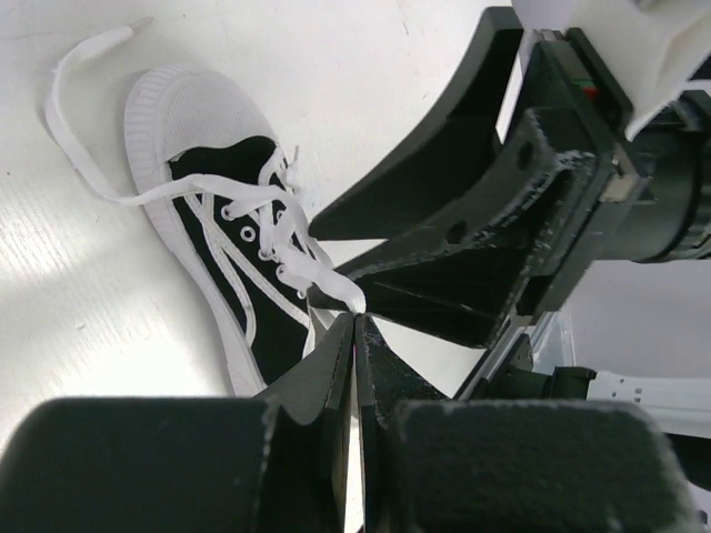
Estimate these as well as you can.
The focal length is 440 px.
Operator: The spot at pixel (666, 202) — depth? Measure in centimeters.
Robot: The spot at pixel (666, 202) lies at roughly 14.5 centimeters from the camera.
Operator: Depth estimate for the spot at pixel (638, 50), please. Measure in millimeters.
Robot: Looking through the camera, the spot at pixel (638, 50) is about 114 millimeters away.
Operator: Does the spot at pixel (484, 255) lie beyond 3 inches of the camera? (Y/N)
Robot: Y
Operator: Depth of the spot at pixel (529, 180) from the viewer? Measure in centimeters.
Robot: The depth of the spot at pixel (529, 180) is 11.7 centimeters.
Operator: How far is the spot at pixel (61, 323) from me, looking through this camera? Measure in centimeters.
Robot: The distance between the lens and the spot at pixel (61, 323) is 22.6 centimeters.
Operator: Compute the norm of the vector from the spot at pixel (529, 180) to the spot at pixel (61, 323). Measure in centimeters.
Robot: A straight line from the spot at pixel (529, 180) to the spot at pixel (61, 323) would be 23.5 centimeters long.
